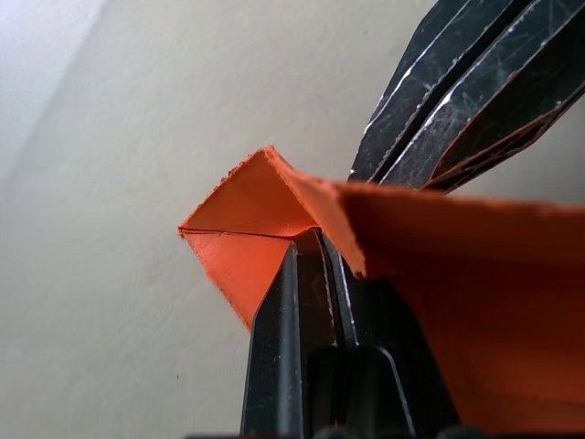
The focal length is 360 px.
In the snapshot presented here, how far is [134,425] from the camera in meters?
0.086

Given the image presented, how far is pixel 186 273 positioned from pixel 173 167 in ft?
0.113

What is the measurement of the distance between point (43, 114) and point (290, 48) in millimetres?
90

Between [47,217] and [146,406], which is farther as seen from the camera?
[47,217]

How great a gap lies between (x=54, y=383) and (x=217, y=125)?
0.085 m

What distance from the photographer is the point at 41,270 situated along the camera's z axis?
103 mm

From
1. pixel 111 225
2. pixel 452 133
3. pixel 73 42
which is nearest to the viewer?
pixel 452 133

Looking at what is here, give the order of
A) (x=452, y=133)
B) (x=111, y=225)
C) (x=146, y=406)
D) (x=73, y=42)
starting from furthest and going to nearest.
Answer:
(x=73, y=42) → (x=111, y=225) → (x=146, y=406) → (x=452, y=133)

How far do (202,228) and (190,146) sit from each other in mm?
29

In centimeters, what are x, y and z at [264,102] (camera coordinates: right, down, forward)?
(-0.9, -3.9, 12.0)

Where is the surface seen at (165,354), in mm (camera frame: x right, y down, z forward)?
(-33, 35, 92)

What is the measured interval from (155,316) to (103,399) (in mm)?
23

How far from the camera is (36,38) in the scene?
0.455 feet

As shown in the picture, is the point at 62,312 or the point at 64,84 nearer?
the point at 62,312

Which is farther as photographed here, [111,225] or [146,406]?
[111,225]

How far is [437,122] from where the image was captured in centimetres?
6.2

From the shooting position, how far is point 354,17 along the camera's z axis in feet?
0.434

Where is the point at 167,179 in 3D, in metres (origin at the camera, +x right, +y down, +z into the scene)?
(-0.039, -0.012, 0.112)

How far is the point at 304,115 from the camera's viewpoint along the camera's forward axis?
117 mm

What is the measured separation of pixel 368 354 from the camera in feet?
0.186

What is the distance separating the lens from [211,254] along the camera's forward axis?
10.2cm

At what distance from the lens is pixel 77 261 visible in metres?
0.104
